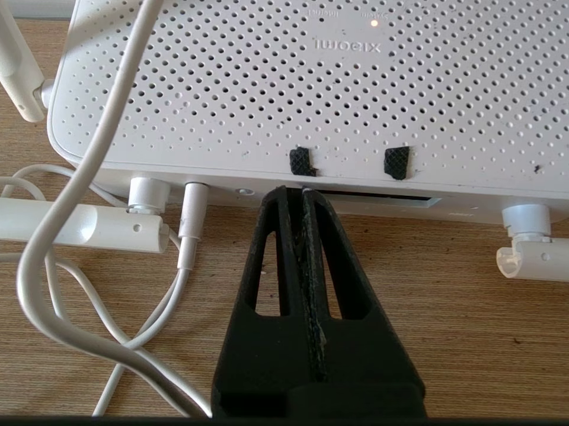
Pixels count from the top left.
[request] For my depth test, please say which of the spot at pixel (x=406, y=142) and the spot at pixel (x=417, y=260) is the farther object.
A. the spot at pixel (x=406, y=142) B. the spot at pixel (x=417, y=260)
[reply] B. the spot at pixel (x=417, y=260)
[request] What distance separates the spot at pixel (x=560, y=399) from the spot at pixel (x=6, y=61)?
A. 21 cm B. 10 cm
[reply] A. 21 cm
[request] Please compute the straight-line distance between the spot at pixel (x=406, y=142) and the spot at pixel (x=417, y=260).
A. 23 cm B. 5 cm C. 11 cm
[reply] B. 5 cm
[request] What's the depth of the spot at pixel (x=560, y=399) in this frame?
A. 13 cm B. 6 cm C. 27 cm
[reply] A. 13 cm
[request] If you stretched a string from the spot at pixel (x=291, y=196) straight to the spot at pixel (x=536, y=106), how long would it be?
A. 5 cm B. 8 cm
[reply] B. 8 cm
